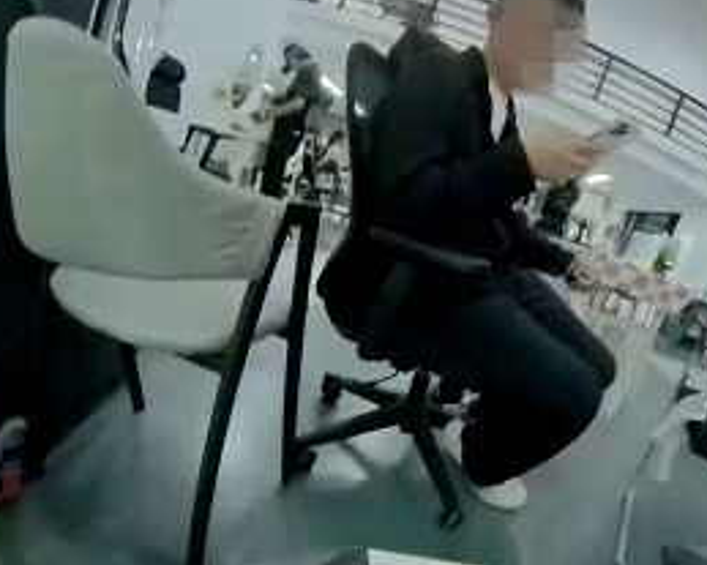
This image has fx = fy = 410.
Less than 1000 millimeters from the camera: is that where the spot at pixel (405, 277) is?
yes
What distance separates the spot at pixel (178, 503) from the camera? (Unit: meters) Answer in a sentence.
In this image, the depth of the spot at pixel (178, 503) is roughly 0.84 meters.
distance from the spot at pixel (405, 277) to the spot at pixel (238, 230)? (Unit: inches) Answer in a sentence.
A straight line from the spot at pixel (405, 277) to the spot at pixel (238, 230) would be 13 inches long.
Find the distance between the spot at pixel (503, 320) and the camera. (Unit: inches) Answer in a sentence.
From the lens, the spot at pixel (503, 320) is about 29 inches away.
